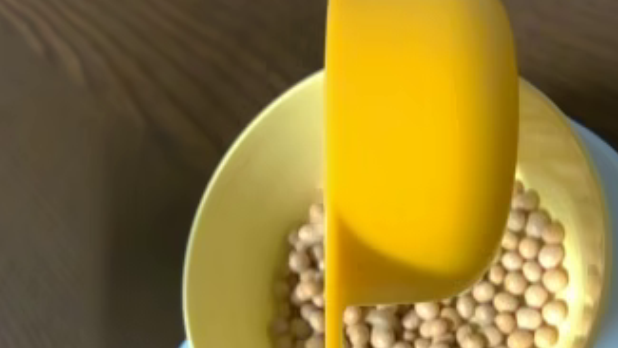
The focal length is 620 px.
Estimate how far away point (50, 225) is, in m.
0.357
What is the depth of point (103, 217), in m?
0.339
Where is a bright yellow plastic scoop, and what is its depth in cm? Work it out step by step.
Pixel: (423, 63)
Edge pixels: (326, 193), (508, 195)
Size in pixels = √((508 − 326)² + (195 − 193)²) = 182 px
True size ≈ 2.9 cm
Depth = focal length × true size ÷ size in pixels = 620 × 2.9 ÷ 182 = 9.9 cm
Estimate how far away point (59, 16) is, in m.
0.425
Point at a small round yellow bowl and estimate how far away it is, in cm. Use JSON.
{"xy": [261, 191], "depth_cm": 20.2}
